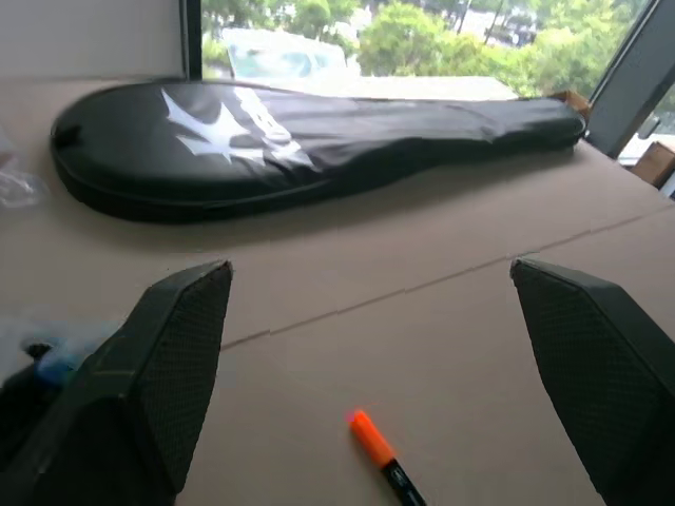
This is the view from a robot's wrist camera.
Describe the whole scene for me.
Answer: A long black case with a white design lies on a light brown surface beside a window, with green trees and vehicles outside. An orange and black marker lies nearer the camera, between two dark gripper fingers. At the left edge there is some clear plastic and a partly visible dark and blue item.
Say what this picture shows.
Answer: It shows a gripper's view of a light brown surface by a window, with a black racket-shaped case and an orange and black marker on it.
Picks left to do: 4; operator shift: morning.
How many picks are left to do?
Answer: 4 picks
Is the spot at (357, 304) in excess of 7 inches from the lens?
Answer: yes
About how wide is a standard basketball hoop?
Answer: A standard basketball hoop is about 18 inches (46 centimetres) across on the inside.
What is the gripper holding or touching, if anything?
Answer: Nothing; it looks empty.
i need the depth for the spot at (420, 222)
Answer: Maybe 17.9 inches.
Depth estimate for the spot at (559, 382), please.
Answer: The depth is 3.2 inches.
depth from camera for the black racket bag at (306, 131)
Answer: Somewhere near 18.9 inches.
